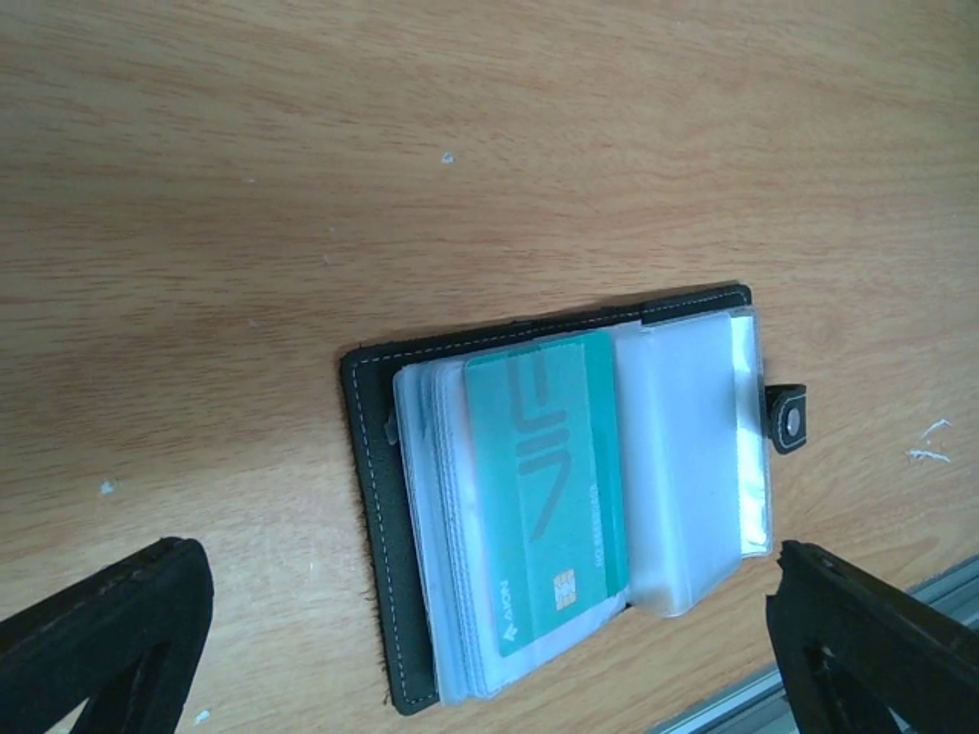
what sideways move puts the gripper in line with the black bifold card holder at (640, 373)? That's 0.047 meters right.
From the tips of the fingers, how far forward along the approach axis is the black bifold card holder at (640, 373)? 0.098 meters ahead.
Figure out whether the teal-green credit card at (542, 398) lies left or right of the hand. The teal-green credit card at (542, 398)? right.
Along the direction of approach, how far does the teal-green credit card at (542, 398) lie ahead of the tips? About 0.076 meters along the axis.
